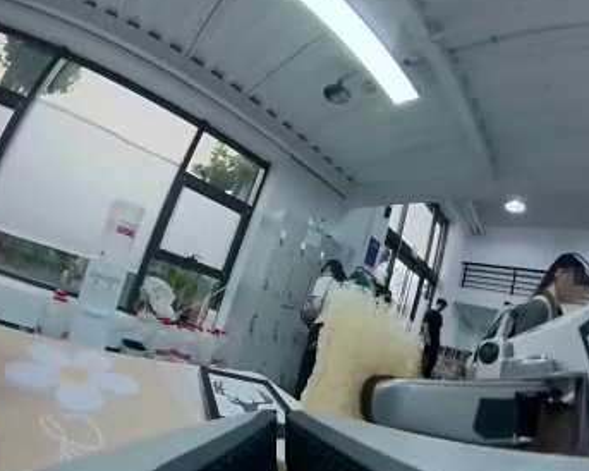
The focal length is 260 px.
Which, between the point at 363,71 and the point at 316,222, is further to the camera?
the point at 316,222

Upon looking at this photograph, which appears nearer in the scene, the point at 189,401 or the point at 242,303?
the point at 189,401

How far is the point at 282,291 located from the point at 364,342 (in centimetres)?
251.4

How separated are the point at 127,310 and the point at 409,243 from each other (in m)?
4.666

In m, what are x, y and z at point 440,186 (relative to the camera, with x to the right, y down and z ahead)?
(1.704, -0.614, 2.887)

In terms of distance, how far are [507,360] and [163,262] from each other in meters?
2.851

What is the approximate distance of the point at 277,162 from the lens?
10.808ft

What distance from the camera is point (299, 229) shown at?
9.033 feet

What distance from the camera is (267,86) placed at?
2590 millimetres

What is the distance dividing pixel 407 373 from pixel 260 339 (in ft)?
8.178

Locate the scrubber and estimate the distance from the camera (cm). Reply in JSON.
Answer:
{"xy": [352, 354], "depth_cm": 12.2}

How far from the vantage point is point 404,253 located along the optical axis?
4.731 m

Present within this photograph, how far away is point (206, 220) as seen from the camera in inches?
113.14

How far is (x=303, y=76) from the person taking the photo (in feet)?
7.662

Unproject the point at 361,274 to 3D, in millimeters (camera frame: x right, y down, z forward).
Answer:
(1002, 558, 3784)

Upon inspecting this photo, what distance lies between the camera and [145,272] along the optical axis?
7.890ft

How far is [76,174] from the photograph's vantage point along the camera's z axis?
6.707 feet
